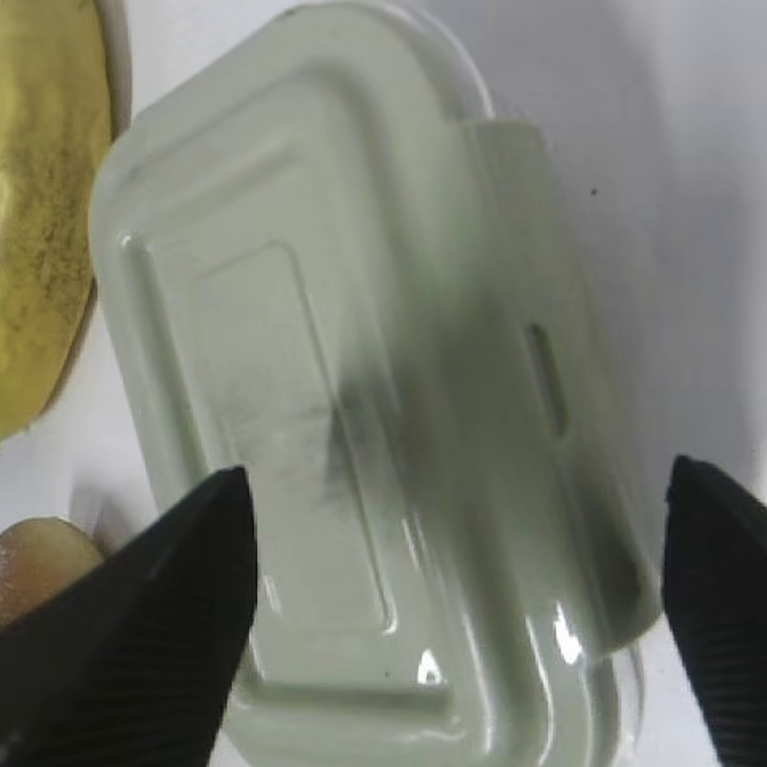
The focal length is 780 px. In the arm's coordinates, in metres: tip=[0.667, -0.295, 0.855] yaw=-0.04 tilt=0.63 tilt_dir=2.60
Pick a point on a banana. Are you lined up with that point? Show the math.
Banana: at (37, 67)
Going straight down, the gripper lands at: (457, 519)
Offset right in the image ≈ -0.164 m
Offset up in the image ≈ 0.092 m
Image right, in the arm's axes = (cos(yaw), sin(yaw)) = (cos(-0.04), sin(-0.04)) = (0.999, -0.040)
Image up, in the arm's axes = (-sin(yaw), cos(yaw)) = (0.040, 0.999)
Move = offset right · image right + offset up · image up = -0.164 · (0.999, -0.040) + 0.092 · (0.040, 0.999) = (-0.160, 0.098) m
Goal = tip + move = (0.667, -0.295) + (-0.160, 0.098) = (0.507, -0.197) m
Distance to move = √((-0.160)² + 0.098²) = 0.188 m
Lined up (within 0.02 m)? 0.188 ≥ 0.02, so no
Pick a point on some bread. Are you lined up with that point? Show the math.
Bread: at (37, 558)
Going straight down, the gripper lands at: (457, 519)
Offset right in the image ≈ -0.193 m
Offset up in the image ≈ -0.063 m
Image right, in the arm's axes = (cos(yaw), sin(yaw)) = (cos(-0.04), sin(-0.04)) = (0.999, -0.040)
Image up, in the arm's axes = (-sin(yaw), cos(yaw)) = (0.040, 0.999)
Move = offset right · image right + offset up · image up = -0.193 · (0.999, -0.040) + (-0.063) · (0.040, 0.999) = (-0.195, -0.055) m
Goal = tip + move = (0.667, -0.295) + (-0.195, -0.055) = (0.472, -0.350) m
Distance to move = √((-0.195)² + (-0.055)²) = 0.203 m
Lined up (within 0.02 m)? 0.203 ≥ 0.02, so no
